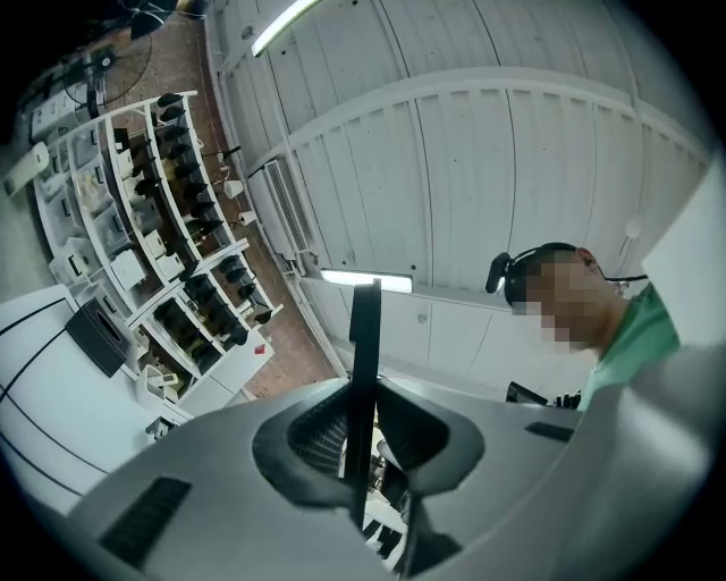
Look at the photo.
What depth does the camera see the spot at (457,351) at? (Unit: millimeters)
Around 2469mm.
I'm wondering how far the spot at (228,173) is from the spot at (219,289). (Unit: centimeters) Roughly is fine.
Around 160cm.
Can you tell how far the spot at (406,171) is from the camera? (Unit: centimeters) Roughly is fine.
Around 148cm.
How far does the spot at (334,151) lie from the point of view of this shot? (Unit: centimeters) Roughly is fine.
Around 168cm.
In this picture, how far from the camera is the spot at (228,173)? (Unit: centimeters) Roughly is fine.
Around 170cm.
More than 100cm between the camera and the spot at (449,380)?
Yes.
